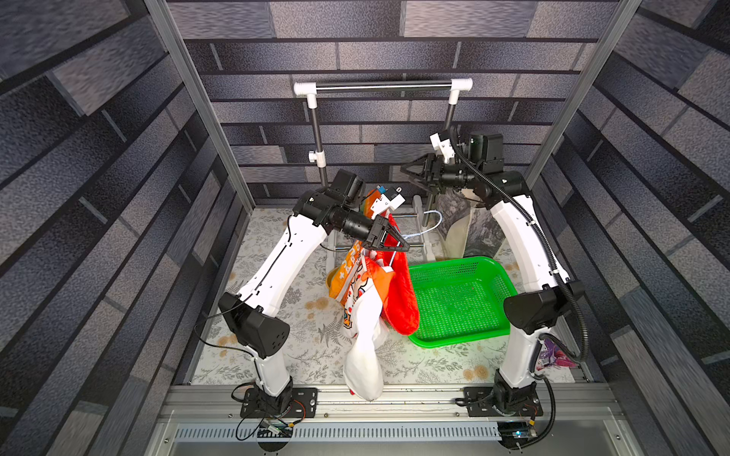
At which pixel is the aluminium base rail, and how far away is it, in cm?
(433, 420), 74.7 cm
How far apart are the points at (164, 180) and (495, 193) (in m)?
0.826
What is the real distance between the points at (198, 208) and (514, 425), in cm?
112.6
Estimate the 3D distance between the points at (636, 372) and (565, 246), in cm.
39.7
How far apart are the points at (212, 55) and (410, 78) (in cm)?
59.2
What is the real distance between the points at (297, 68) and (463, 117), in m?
0.572
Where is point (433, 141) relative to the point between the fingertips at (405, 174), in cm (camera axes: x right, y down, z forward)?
6.5, -7.5, -3.1
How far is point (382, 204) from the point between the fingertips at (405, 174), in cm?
13.5
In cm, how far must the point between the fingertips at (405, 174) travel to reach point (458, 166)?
13.6
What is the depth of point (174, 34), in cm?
74.5
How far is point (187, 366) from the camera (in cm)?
85.4
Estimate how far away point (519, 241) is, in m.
0.521
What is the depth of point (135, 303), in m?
0.654
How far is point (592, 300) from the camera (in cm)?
83.1
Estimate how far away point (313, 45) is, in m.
0.795
